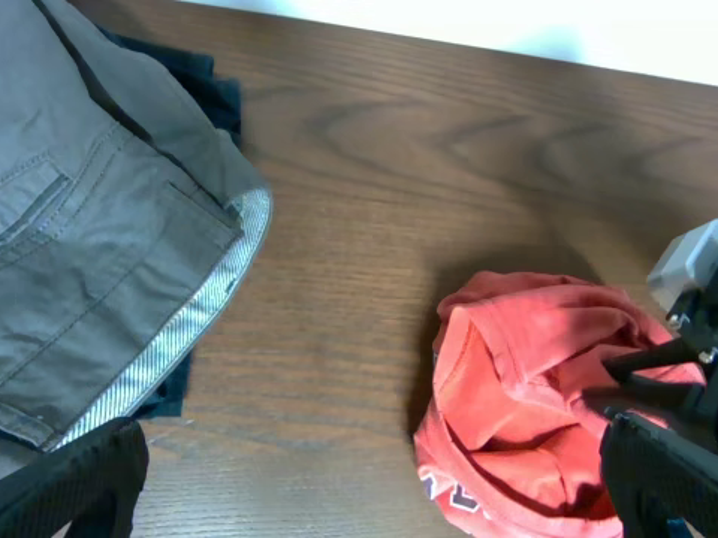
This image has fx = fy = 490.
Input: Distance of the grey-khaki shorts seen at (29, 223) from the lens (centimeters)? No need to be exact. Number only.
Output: 26
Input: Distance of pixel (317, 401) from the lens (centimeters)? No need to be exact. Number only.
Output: 36
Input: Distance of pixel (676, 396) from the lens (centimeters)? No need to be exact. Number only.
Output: 22
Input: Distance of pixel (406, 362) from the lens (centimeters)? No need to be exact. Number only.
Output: 38
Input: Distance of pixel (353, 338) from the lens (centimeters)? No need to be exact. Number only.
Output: 38
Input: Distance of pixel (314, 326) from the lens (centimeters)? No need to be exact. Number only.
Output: 37
